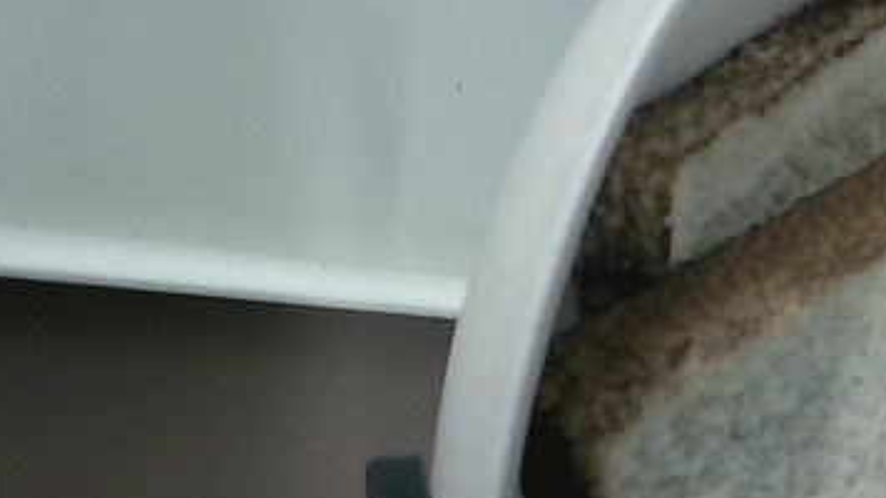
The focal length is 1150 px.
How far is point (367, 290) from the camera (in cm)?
29.7
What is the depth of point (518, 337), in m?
0.15
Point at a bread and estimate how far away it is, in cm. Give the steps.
Pixel: (830, 90)
Edge pixels: (733, 50), (809, 193)
Size in pixels = sqrt((809 - 733)**2 + (193 - 50)**2) = 162 px
Physical size ~ 3.0 cm
Depth = focal length * physical size / size in pixels = 1150 * 3.0 / 162 = 21.3 cm
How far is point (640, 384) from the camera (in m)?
0.18
